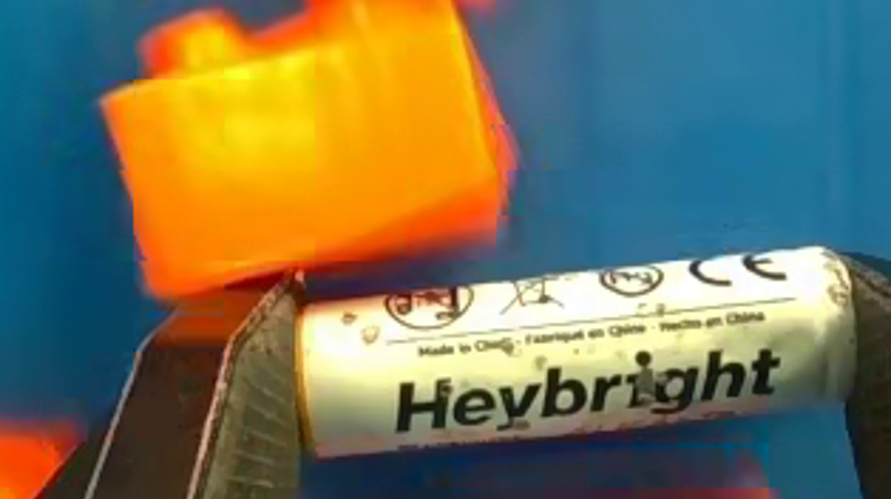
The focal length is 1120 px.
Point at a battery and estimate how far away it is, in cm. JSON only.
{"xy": [571, 347], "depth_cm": 9.5}
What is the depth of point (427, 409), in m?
0.097
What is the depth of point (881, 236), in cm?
11.8
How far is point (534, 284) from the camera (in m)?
0.099
